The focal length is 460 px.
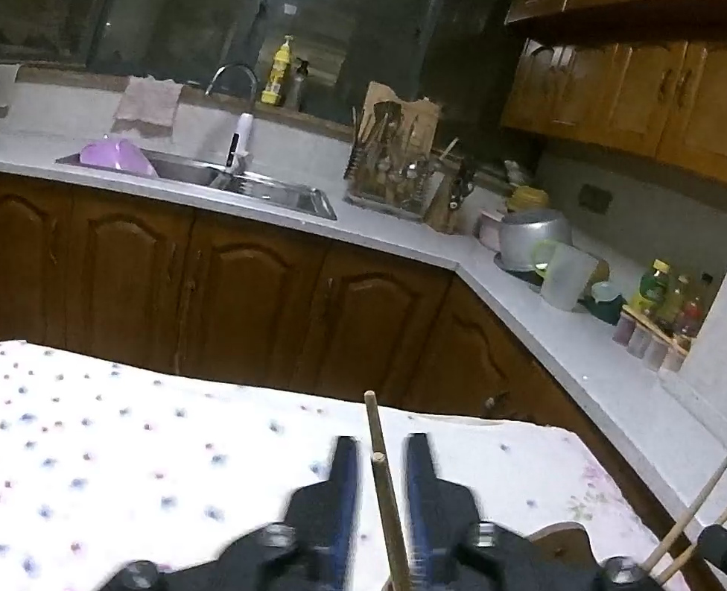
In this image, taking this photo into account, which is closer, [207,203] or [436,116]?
[207,203]

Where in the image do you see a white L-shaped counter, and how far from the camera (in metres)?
(472,267), 1.248 metres

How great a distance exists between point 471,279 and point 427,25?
1.158 meters

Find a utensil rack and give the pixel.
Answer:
(391, 162)

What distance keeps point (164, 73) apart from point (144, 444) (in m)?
1.629

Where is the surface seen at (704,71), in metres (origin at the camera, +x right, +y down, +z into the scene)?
(0.801, -0.557, 0.778)

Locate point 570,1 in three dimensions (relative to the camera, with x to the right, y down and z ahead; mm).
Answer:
(657, -974, 1167)

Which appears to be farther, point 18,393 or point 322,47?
point 322,47

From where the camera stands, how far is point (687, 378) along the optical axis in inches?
30.94

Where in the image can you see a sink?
(248, 184)

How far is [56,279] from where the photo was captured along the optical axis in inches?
41.73

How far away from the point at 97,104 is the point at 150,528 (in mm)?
1610

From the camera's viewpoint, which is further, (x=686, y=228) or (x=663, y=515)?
(x=686, y=228)

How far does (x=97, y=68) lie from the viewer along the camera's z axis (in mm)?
1447

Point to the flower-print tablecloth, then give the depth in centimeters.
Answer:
(62, 476), 29.7 centimeters

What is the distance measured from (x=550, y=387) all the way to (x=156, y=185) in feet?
3.278

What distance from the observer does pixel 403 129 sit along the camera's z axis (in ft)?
4.776

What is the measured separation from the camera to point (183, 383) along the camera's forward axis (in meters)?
0.462

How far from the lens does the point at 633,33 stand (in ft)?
3.358

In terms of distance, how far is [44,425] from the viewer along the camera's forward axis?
0.335 metres

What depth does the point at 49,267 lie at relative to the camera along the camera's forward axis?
1043mm
